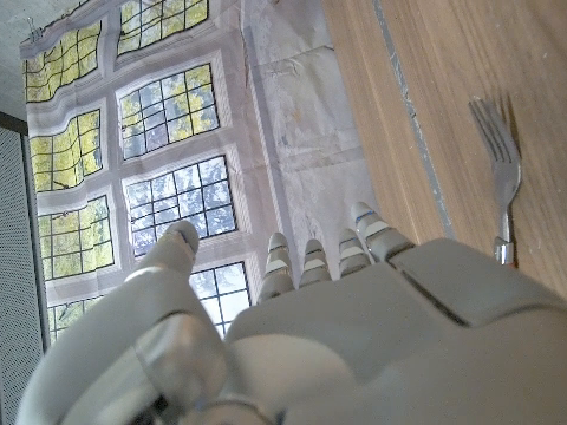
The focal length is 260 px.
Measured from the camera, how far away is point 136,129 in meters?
0.66

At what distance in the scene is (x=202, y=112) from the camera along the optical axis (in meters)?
0.63

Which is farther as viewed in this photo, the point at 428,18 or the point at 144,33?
the point at 144,33

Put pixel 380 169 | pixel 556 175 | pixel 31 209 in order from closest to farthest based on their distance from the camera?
pixel 556 175, pixel 380 169, pixel 31 209

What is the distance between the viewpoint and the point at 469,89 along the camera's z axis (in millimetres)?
203

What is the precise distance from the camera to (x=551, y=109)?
0.475ft

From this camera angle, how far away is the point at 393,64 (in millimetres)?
317

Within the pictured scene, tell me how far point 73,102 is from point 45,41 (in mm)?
269

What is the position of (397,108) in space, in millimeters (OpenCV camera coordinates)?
(141, -119, 337)

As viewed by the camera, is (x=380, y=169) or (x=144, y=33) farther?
(x=144, y=33)

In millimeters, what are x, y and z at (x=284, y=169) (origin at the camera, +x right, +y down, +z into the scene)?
(0, -87, 582)

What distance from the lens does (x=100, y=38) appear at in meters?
0.74

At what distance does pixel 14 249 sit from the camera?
1.14m

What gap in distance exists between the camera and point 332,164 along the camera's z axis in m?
0.57

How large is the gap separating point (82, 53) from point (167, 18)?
0.28 m

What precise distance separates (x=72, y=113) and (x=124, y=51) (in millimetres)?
221

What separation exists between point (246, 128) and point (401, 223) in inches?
14.95

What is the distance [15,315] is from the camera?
3.489 feet

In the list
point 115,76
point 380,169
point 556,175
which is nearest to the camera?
point 556,175

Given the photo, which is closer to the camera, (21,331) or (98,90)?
(98,90)

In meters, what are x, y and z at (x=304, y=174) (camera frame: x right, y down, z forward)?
(0.044, -0.076, 0.576)

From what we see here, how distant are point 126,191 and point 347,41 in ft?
1.89

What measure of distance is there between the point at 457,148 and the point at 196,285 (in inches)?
20.53
